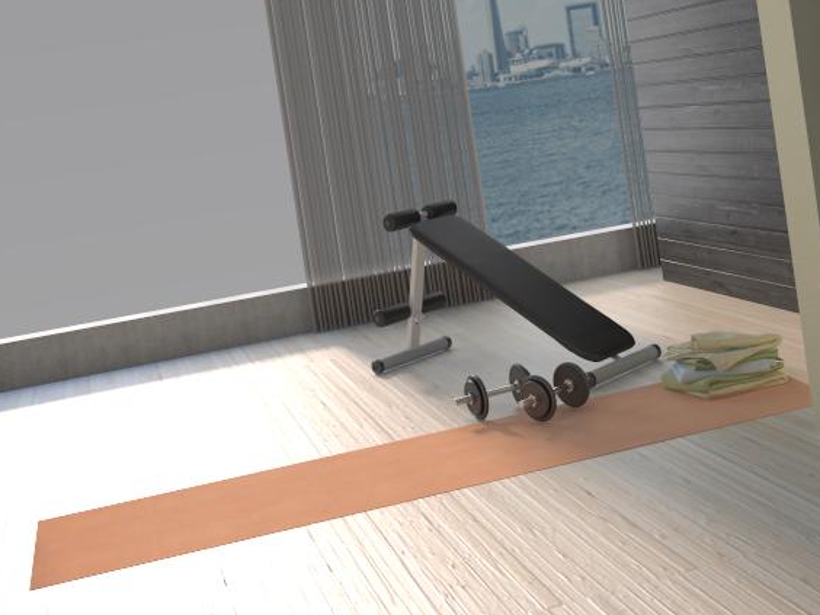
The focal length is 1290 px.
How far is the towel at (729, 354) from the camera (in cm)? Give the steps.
Endpoints: (665, 352), (775, 351)
True size ≈ 42.2 cm
Apparent size = √((775 - 665)² + (352 - 351)²) = 110 px
Depth = focal length · true size / apparent size = 1290 · 42.2 / 110 = 494.9 cm
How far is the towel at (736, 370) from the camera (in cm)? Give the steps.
Endpoints: (671, 372), (772, 368)
True size ≈ 39.1 cm
Apparent size = √((772 - 671)² + (372 - 368)²) = 101 px
Depth = focal length · true size / apparent size = 1290 · 39.1 / 101 = 499.4 cm
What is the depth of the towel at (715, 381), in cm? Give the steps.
Endpoints: (660, 378), (784, 379)
True size ≈ 47.9 cm
Apparent size = √((784 - 660)² + (379 - 378)²) = 124 px
Depth = focal length · true size / apparent size = 1290 · 47.9 / 124 = 498.3 cm
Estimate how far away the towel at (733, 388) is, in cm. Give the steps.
Endpoints: (695, 395), (787, 376)
True size ≈ 36.1 cm
Apparent size = √((787 - 695)² + (395 - 376)²) = 94 px
Depth = focal length · true size / apparent size = 1290 · 36.1 / 94 = 495.4 cm
